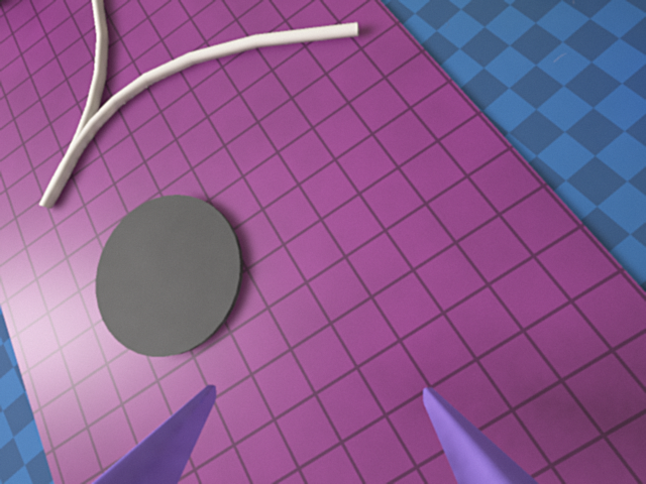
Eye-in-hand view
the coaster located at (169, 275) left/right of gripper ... Left.
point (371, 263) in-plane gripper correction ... Right 2.4 cm / up 3.9 cm.
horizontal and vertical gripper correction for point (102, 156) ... Left 13.3 cm / up 9.6 cm.
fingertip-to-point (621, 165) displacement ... Right 13.1 cm / up 8.4 cm / forward 3.8 cm.
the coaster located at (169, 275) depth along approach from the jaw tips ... 6.4 cm.
